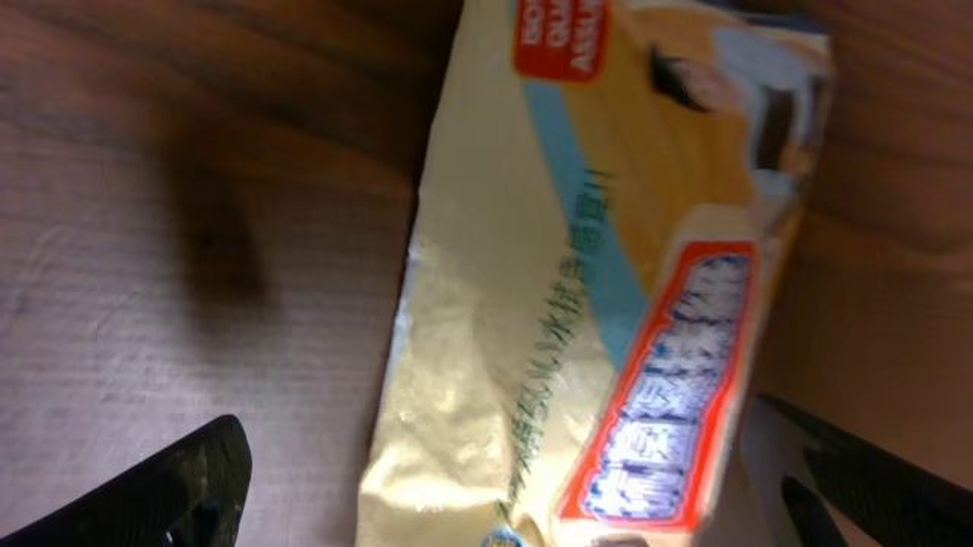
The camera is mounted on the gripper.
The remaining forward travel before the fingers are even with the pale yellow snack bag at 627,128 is 2.3 centimeters.
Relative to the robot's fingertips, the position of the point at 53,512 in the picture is lower.
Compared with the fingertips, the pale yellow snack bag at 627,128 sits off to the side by 2.7 centimeters right.
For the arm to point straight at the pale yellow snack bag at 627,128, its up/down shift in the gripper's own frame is 5.7 centimeters up.
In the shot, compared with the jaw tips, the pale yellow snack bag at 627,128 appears higher.
